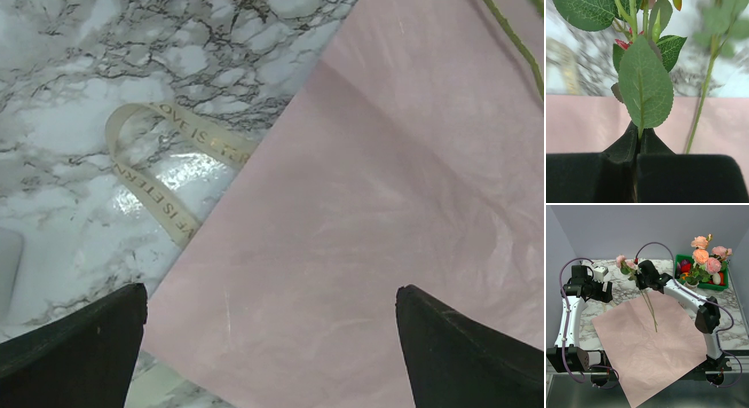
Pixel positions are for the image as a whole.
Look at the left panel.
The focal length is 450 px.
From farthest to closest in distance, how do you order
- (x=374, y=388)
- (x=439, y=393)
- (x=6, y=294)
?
(x=374, y=388), (x=6, y=294), (x=439, y=393)

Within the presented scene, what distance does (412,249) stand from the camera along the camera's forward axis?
36.5cm

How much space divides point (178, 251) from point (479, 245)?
0.819ft

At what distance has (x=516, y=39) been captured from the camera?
363 millimetres

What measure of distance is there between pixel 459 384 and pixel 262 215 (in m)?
0.262

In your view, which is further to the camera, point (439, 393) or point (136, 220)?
point (136, 220)

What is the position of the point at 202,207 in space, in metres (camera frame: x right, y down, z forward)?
(-0.054, 0.004, 0.358)

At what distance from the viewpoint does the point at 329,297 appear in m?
0.361

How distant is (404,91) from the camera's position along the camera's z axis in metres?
0.359

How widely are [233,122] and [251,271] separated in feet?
0.384

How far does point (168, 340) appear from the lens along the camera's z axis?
35.1cm

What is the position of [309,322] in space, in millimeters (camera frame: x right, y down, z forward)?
(30, 97, 360)

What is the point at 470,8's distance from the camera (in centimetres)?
35.9

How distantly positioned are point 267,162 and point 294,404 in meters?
0.201

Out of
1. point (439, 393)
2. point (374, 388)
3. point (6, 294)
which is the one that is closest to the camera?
point (439, 393)

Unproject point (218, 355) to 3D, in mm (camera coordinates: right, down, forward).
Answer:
(-43, 122, 353)

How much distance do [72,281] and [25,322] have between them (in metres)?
0.051

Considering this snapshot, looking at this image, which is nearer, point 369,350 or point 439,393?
point 439,393

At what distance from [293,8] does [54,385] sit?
0.327 meters

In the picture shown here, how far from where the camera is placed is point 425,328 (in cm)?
11.6

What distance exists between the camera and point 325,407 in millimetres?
365

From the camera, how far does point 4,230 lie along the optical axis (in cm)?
34.6
